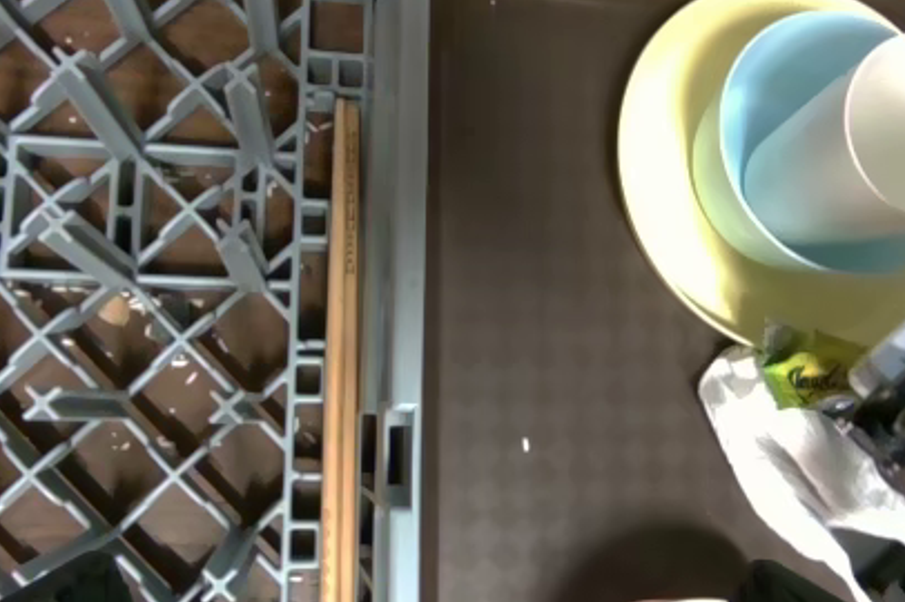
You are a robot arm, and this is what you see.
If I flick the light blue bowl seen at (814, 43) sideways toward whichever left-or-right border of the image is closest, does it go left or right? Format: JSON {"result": "right"}
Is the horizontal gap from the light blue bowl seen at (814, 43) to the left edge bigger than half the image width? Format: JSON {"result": "yes"}
